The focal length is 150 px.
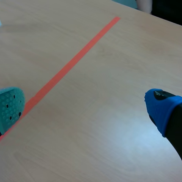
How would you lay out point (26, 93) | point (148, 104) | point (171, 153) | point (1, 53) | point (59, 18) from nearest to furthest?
point (148, 104), point (171, 153), point (26, 93), point (1, 53), point (59, 18)

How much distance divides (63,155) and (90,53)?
28.2 cm

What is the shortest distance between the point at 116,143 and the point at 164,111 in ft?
0.747

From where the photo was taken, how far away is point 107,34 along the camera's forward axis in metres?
0.487

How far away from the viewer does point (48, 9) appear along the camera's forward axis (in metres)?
0.552

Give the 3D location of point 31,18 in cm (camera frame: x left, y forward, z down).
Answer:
(20.5, 51.7, -25.1)

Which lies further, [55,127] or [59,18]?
[59,18]

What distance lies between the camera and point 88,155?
0.919ft

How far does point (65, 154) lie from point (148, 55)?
35.7cm

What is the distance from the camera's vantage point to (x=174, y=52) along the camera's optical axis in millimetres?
456

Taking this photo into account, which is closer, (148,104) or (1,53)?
(148,104)

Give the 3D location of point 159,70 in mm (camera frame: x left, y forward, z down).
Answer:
(-196, 411, -59)

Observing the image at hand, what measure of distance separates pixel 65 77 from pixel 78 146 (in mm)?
175

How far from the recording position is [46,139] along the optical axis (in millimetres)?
294

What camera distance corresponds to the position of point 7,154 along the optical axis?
276 mm

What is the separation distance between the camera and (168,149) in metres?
0.292

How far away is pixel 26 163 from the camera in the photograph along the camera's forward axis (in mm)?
269

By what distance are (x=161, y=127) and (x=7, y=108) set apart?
97 millimetres

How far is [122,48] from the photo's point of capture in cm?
45.4

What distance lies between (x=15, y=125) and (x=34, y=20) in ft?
1.231

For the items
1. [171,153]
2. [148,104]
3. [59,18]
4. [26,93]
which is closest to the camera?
[148,104]

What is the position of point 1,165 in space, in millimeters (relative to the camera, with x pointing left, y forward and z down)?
(158, 267, 131)

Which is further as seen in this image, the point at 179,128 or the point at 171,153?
the point at 171,153
